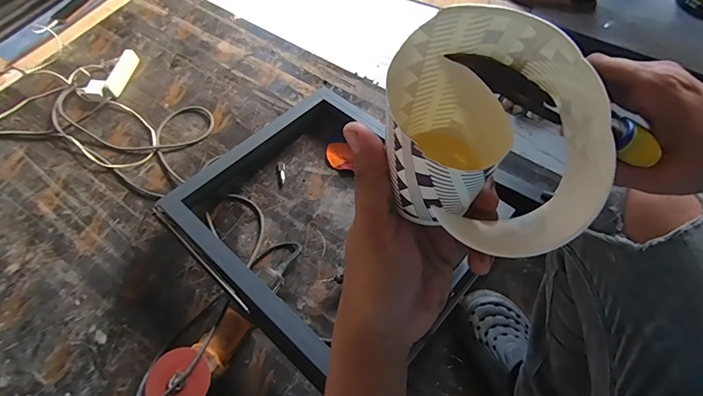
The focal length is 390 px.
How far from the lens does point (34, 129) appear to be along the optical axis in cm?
103.7

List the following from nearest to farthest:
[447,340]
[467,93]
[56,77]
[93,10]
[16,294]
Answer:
[467,93] < [447,340] < [16,294] < [56,77] < [93,10]

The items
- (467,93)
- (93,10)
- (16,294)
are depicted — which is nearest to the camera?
(467,93)

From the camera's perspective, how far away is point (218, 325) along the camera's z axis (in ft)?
2.35

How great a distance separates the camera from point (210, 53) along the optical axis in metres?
1.15

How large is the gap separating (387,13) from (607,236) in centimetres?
102.5

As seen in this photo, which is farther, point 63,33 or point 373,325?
point 63,33

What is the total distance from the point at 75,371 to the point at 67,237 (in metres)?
0.30

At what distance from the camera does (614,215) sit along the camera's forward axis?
15.45 inches

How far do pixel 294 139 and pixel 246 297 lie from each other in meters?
0.44

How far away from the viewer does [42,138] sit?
1022mm

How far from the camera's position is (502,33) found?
0.588ft

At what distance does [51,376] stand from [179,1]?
109.7cm

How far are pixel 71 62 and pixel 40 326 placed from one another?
78.7cm

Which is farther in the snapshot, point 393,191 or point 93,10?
point 93,10

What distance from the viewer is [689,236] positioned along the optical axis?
366mm

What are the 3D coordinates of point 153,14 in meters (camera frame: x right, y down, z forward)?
(-0.623, -0.577, 1.241)

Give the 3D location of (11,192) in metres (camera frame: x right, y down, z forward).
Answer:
(-0.821, -0.014, 0.950)

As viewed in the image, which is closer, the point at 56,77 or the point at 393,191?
the point at 393,191

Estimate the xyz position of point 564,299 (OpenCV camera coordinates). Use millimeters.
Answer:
(263, 125, 487)

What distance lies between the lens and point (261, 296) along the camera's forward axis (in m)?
0.68

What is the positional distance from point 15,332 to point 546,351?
0.98 metres

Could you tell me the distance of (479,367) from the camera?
0.71 m
